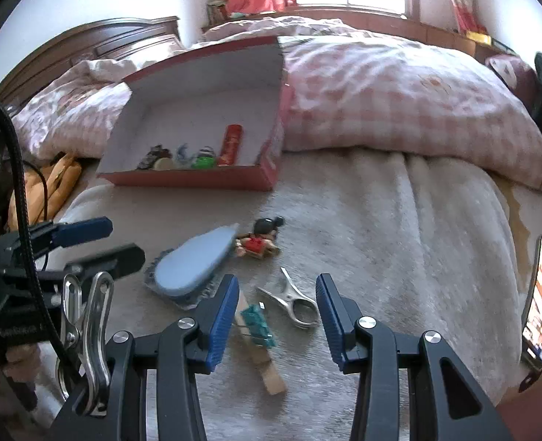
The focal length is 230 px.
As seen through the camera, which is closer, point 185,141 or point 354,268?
point 354,268

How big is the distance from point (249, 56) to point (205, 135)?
0.400ft

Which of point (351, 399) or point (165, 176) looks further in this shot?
point (165, 176)

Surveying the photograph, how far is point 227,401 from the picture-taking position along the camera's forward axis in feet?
0.36

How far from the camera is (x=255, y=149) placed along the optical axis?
0.846 feet

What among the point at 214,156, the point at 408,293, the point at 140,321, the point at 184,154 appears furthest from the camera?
the point at 214,156

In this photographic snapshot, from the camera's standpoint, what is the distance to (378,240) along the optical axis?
0.17 m

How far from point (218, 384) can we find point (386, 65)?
0.41 meters

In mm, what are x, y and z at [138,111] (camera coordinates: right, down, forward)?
(-241, -197, 324)

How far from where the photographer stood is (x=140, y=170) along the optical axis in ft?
0.82

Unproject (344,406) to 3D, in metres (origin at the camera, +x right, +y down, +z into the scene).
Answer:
(0.044, 0.113, 0.098)

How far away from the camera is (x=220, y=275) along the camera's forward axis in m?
0.18

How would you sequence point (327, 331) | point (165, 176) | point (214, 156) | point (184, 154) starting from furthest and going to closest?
point (214, 156) > point (165, 176) > point (184, 154) > point (327, 331)

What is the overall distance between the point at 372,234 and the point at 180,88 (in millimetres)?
347

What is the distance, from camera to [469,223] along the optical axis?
0.15m

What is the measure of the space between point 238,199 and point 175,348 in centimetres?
18.4

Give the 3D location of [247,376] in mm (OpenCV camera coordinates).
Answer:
(-16, 100, 120)

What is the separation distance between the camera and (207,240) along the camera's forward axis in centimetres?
17.9

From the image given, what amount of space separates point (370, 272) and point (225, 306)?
0.379 feet

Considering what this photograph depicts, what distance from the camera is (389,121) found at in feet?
0.72

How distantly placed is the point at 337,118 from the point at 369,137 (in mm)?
44

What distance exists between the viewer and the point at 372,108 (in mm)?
227

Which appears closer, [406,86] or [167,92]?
[406,86]
